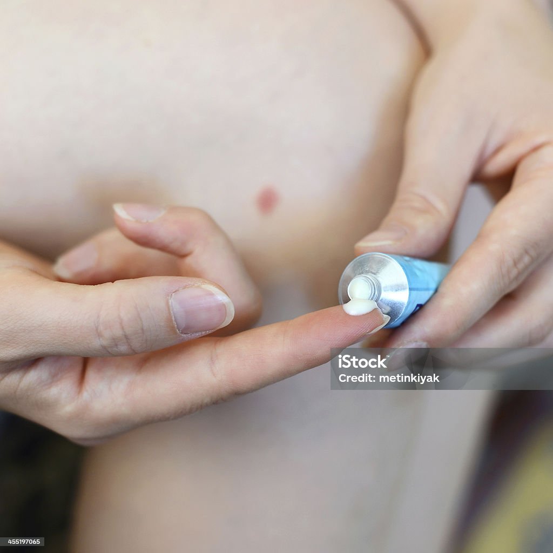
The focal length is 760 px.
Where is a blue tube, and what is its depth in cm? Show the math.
Pixel: (393, 283)
Edge pixels: (341, 280), (438, 285)
Size in the image = √((438 - 341)² + (285 - 280)²) = 97 px
Physical size ≈ 2.6 cm
Depth = focal length · physical size / size in the image = 760 · 2.6 / 97 = 20.4 cm
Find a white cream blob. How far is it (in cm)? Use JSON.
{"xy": [359, 306], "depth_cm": 18.9}
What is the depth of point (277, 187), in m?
0.248
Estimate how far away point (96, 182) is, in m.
0.242
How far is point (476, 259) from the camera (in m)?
0.216
